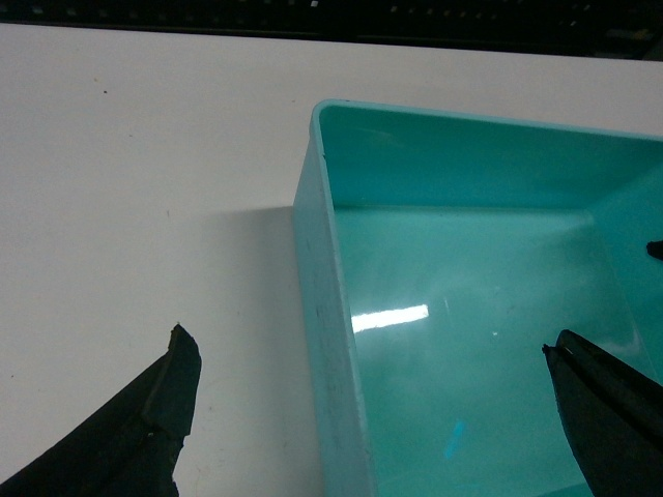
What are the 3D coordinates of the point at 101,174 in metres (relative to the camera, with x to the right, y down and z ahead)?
(-0.158, -0.056, 0.275)

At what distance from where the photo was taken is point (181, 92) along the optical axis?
31.8cm

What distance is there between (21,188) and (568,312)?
1.352 ft

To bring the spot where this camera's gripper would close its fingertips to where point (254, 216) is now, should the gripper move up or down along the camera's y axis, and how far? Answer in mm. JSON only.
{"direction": "up", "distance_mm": 52}

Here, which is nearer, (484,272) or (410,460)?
(410,460)

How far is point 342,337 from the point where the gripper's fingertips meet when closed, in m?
0.082

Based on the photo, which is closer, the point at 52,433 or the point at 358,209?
the point at 52,433

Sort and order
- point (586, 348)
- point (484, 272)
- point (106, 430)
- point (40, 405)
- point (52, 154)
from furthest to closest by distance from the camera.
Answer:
point (484, 272), point (52, 154), point (40, 405), point (586, 348), point (106, 430)

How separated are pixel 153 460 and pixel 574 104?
1.773ft

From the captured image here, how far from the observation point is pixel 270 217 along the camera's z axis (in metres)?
0.298

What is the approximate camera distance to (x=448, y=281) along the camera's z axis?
320 mm

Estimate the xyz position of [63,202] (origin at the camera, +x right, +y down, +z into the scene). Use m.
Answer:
(-0.174, -0.036, 0.262)

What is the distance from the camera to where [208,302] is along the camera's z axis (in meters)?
0.262

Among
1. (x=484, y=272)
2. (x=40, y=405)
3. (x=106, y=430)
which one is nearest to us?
(x=106, y=430)

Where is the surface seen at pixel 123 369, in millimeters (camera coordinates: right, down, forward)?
(-123, 63, 237)

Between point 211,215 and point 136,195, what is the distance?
0.165 ft

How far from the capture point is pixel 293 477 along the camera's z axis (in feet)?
0.788

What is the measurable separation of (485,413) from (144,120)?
31.7 cm

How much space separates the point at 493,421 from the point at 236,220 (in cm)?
22.5

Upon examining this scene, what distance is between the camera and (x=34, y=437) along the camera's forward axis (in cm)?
21.3

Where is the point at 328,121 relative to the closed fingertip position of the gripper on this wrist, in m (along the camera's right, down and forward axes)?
(-0.015, -0.101, 0.137)

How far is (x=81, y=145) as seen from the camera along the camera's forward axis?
27.9 centimetres

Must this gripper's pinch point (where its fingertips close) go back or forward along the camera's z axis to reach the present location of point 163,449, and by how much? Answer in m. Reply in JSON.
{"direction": "back", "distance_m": 0.020}

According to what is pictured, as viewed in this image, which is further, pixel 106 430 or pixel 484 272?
pixel 484 272

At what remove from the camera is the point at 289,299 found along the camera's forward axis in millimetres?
279

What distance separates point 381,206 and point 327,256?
0.141 m

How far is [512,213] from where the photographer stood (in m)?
0.379
